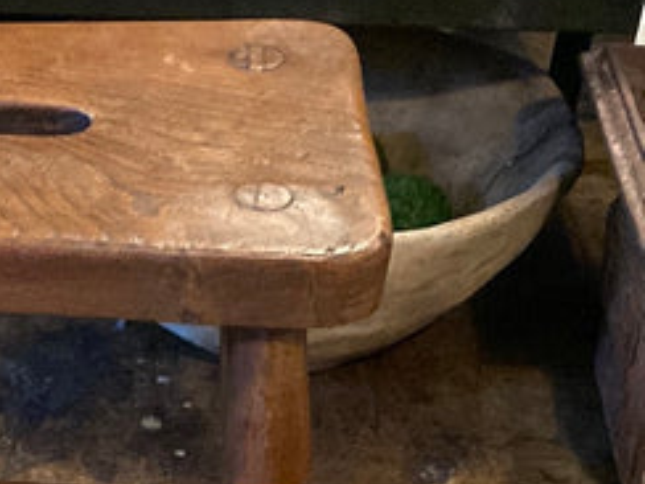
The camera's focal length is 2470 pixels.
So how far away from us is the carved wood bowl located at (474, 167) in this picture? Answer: I'd say 5.1 ft.
